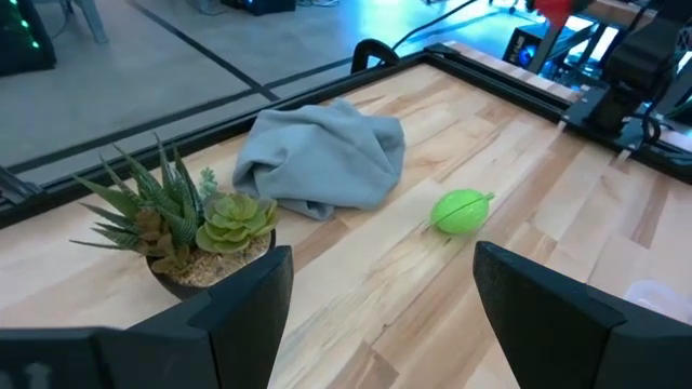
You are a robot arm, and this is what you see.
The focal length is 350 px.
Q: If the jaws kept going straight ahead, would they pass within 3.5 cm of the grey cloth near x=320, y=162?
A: No.
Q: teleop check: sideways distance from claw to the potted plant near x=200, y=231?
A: Left 12.8 cm.
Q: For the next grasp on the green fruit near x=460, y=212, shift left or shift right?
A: Right.
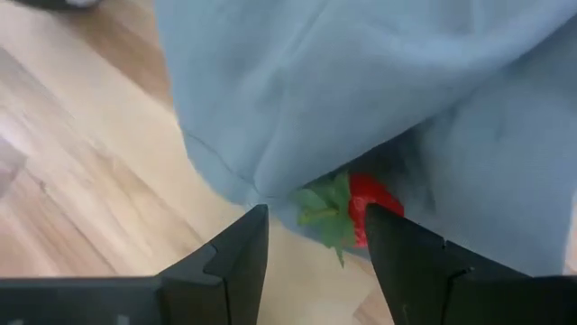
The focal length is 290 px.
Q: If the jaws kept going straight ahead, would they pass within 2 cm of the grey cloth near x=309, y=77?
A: No.
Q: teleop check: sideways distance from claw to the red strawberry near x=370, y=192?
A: Right 2.3 cm.
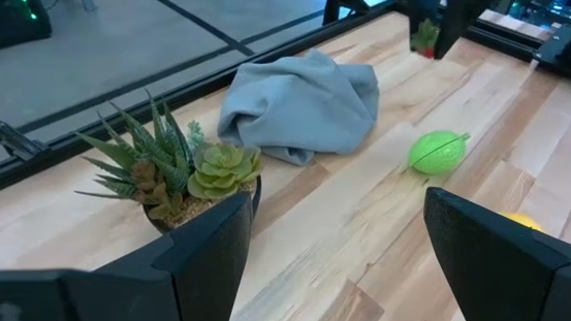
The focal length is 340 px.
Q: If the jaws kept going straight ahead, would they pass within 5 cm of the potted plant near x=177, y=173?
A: No.
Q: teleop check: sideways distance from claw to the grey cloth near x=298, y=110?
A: Left 2.0 cm.
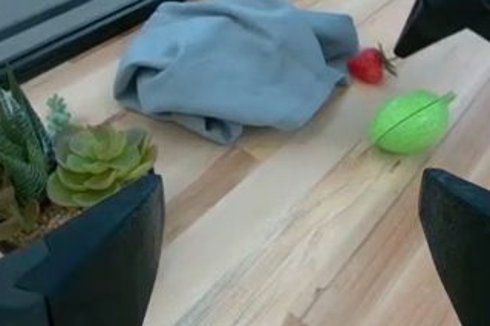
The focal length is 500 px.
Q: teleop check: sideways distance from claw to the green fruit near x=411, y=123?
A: Right 12.0 cm.
